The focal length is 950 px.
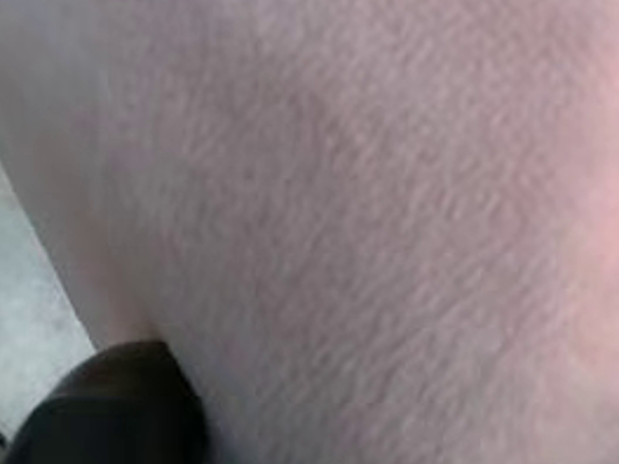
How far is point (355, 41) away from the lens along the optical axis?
0.211 ft

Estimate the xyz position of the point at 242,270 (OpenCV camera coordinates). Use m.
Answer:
(-0.005, 0.003, 0.070)

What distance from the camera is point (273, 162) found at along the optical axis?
0.067 m

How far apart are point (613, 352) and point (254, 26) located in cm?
3.3

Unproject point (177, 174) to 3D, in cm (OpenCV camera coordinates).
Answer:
(-1.0, -0.4, 7.1)

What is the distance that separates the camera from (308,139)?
0.215 ft

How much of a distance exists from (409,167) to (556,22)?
1.3cm

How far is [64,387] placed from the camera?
0.240ft

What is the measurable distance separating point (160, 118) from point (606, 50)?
0.102ft

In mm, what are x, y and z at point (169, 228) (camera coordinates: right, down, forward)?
(-11, 0, 73)

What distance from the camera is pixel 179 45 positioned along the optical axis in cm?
6.9

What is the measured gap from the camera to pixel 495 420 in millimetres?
66

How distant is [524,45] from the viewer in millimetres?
64

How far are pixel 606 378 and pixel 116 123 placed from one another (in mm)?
41

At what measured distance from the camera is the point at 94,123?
0.076 m

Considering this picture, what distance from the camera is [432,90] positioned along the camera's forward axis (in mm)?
64

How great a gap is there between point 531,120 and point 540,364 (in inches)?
0.65
